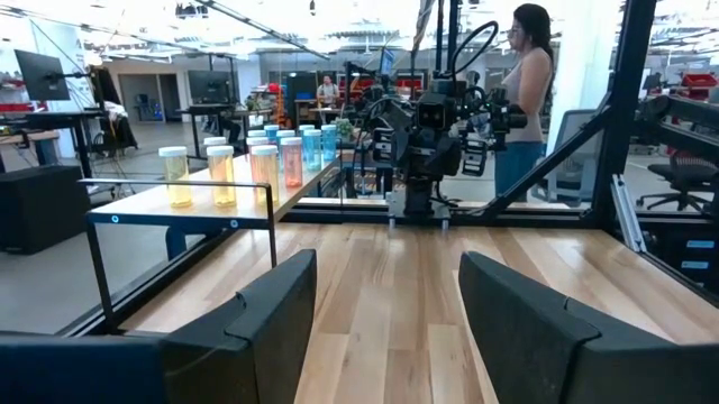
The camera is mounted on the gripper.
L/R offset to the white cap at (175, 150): left 20.3 cm
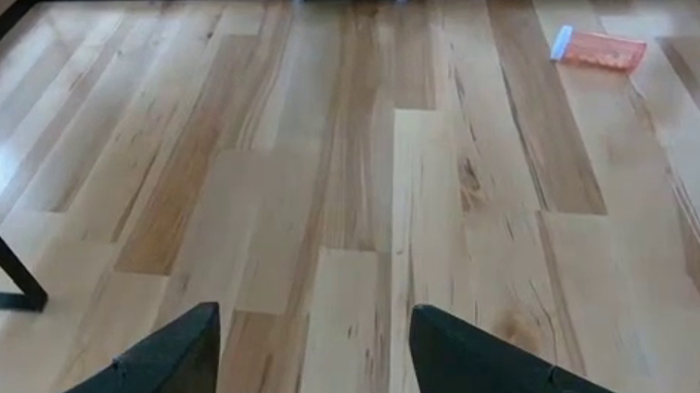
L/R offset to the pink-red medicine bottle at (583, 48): right 23.9 cm
